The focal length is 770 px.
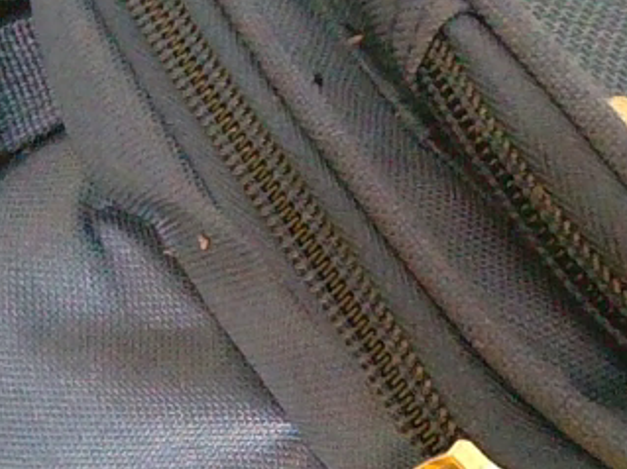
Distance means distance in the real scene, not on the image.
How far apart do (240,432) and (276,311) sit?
0.018 metres

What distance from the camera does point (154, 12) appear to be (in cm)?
11.3

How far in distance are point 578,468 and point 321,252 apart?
4.1cm

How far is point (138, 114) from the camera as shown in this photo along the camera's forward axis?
11.3 centimetres

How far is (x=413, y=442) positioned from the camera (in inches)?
3.55

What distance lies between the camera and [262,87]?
0.105m

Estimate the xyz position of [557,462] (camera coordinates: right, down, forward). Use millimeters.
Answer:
(28, 27, 85)

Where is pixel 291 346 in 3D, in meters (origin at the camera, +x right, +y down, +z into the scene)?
(-0.003, 0.015, 0.101)

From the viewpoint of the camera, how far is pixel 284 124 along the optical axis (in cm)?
10.3

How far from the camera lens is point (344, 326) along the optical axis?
0.319 feet

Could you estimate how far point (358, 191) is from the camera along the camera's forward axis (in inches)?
3.87

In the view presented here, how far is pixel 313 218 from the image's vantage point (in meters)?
0.100

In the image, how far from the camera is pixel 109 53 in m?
0.117

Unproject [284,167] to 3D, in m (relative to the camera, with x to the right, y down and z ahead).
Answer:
(-0.003, -0.008, 0.102)
